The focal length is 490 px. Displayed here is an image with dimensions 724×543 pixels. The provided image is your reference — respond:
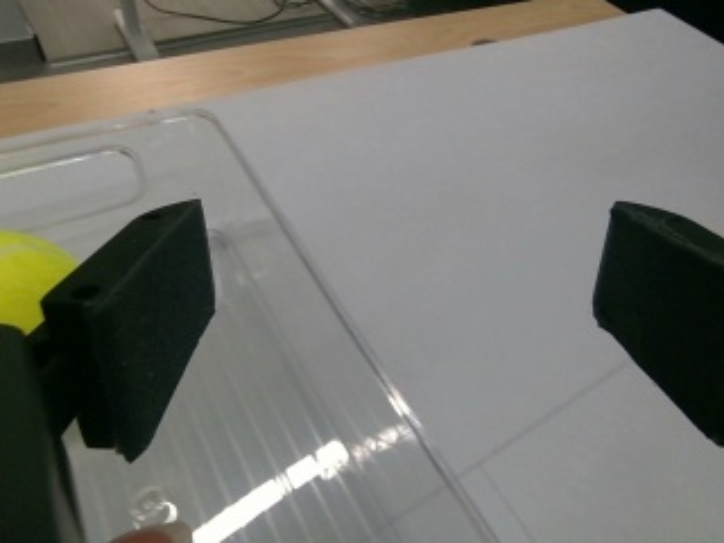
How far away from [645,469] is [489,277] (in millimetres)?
118

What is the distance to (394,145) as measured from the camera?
0.343 metres

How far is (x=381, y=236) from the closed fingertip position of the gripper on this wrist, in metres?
0.178

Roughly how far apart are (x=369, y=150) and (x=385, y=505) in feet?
0.744

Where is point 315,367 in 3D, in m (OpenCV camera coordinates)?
(-0.021, 0.044, 0.227)

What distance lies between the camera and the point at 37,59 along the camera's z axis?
5.056 feet

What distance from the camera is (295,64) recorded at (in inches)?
17.44

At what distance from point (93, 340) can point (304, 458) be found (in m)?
0.148

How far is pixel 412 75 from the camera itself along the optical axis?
410 millimetres

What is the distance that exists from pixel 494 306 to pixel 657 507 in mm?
114

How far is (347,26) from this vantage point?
6.340 feet

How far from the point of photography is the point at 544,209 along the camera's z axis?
32.0cm

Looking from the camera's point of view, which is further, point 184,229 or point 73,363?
point 184,229

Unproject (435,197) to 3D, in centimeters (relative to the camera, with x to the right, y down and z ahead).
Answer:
(4.7, -4.7, 31.3)

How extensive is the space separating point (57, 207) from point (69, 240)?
2.8 cm

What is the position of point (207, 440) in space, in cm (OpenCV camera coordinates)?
(-6.3, 6.9, 20.1)

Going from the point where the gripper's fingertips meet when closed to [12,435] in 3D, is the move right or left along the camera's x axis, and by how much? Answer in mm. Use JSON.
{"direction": "left", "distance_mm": 44}

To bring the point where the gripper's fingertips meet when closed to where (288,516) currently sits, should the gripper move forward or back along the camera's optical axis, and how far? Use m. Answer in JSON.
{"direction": "forward", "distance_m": 0.075}

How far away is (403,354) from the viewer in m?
0.237

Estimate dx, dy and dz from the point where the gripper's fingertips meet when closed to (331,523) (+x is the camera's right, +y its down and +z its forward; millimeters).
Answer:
(-19, 99, 76)

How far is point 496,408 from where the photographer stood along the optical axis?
22.5 centimetres

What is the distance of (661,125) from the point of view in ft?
1.351

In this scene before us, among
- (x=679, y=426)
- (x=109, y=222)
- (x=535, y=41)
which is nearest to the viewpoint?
(x=679, y=426)

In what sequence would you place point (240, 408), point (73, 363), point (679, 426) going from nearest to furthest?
1. point (73, 363)
2. point (240, 408)
3. point (679, 426)

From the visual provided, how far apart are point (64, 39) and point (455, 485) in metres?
2.010

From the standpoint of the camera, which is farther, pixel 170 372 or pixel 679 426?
pixel 679 426
